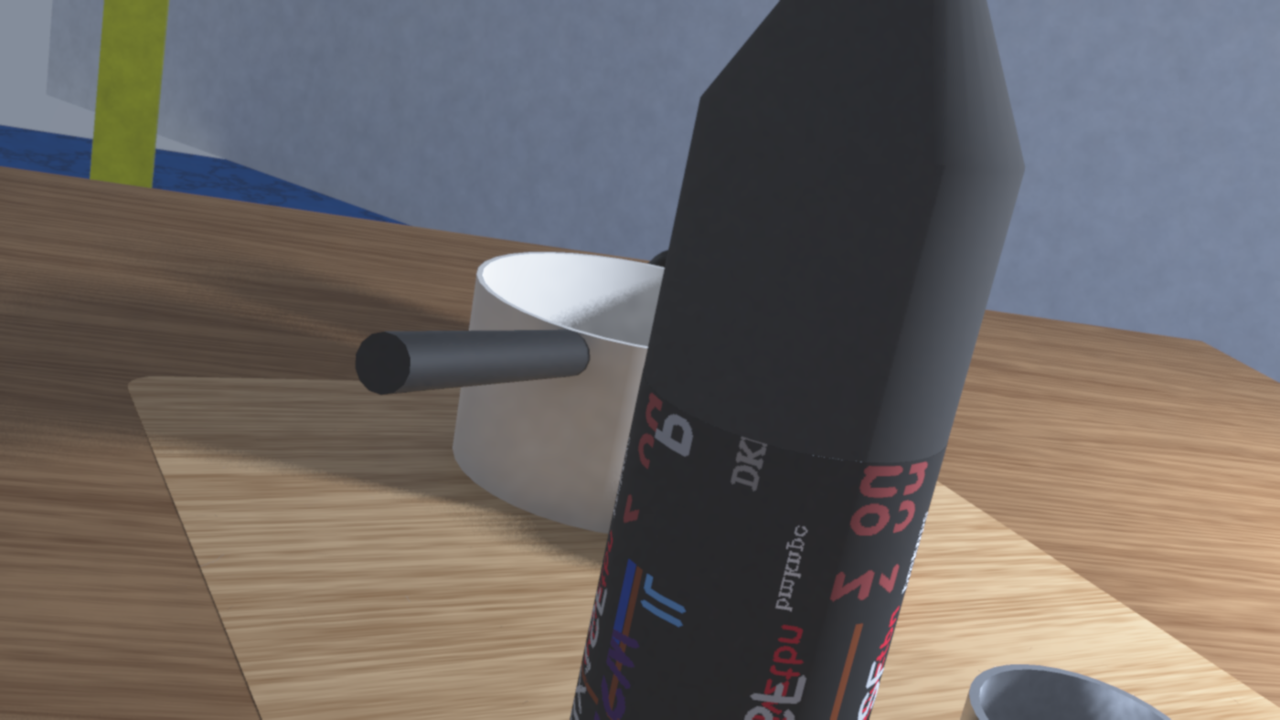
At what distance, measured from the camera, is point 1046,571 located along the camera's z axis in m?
0.712

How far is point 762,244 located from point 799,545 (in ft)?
0.260

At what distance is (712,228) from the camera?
34.5 centimetres

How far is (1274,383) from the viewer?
1.253m

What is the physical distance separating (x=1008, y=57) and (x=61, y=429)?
3068mm

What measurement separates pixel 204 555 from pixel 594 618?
22.4cm

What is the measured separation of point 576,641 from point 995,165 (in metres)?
0.288

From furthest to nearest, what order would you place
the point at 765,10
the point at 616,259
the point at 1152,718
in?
the point at 765,10 → the point at 616,259 → the point at 1152,718

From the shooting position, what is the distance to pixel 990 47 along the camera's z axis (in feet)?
1.119

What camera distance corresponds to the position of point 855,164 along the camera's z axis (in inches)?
12.71

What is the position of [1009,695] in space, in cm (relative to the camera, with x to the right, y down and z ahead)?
(11.4, 10.4, 41.9)

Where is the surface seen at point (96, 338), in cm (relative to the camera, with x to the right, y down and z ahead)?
(-30.5, -1.2, 76.2)

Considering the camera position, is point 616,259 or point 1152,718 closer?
point 1152,718

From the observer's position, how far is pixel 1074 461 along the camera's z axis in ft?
2.965

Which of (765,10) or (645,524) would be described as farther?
(765,10)

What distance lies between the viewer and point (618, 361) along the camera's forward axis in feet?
2.038

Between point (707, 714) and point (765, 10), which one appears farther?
point (765, 10)

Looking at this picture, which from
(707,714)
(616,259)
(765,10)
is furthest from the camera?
(765,10)

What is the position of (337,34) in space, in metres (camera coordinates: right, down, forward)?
(-0.999, -1.078, 4.492)

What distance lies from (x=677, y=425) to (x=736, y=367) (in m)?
0.026

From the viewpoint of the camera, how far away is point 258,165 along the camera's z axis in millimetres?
4777

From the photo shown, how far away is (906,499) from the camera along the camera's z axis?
1.180 ft

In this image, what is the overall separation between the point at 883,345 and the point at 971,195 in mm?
42
